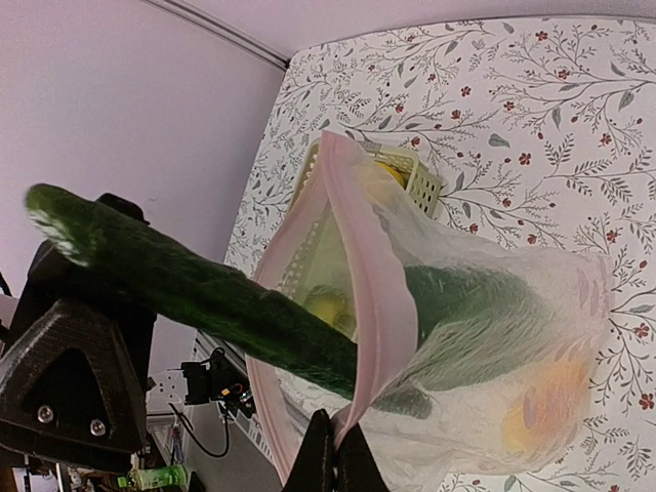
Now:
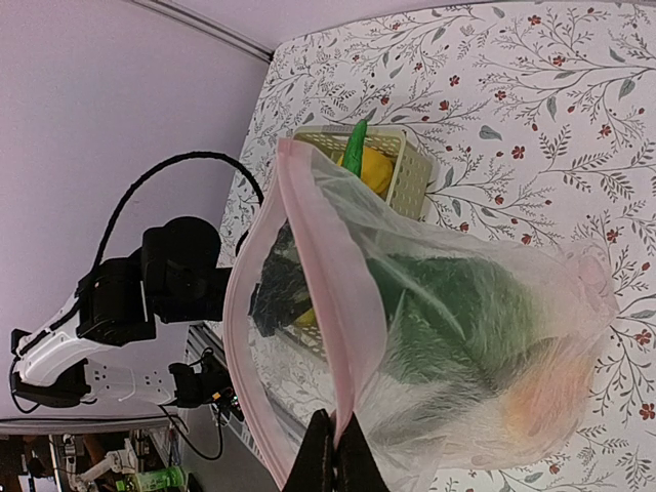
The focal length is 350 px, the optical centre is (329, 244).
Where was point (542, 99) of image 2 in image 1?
[548, 110]
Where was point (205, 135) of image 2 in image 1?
[221, 138]
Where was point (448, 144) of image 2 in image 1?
[459, 150]
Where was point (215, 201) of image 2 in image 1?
[228, 202]
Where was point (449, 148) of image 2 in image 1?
[460, 154]
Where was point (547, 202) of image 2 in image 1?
[552, 205]
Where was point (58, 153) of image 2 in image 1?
[78, 148]
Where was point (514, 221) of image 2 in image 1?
[520, 223]
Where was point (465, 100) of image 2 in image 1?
[476, 110]
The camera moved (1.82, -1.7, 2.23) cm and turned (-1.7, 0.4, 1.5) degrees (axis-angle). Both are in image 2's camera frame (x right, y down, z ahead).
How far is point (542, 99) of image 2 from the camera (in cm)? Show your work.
In image 1: (548, 110)
Lens distortion: too large to triangulate
Estimated depth ≈ 33.1 cm
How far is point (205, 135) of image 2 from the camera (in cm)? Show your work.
In image 1: (221, 138)
Lens distortion: too large to triangulate
Estimated depth ≈ 76.7 cm
